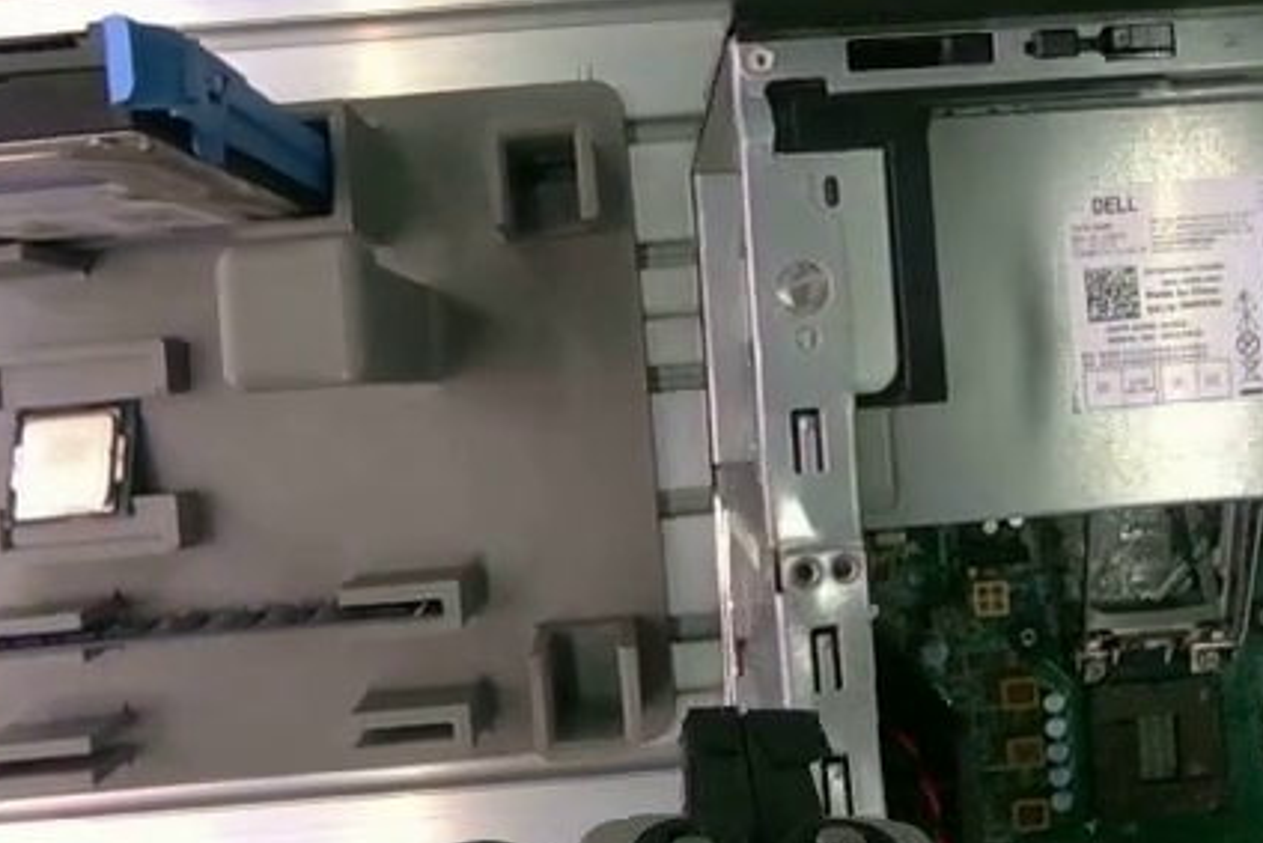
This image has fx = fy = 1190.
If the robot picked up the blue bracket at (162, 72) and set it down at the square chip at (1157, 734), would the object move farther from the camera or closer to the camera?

farther

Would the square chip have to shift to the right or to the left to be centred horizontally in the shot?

left

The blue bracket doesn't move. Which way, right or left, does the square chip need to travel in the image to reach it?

left

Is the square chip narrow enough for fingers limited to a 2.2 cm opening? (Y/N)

N

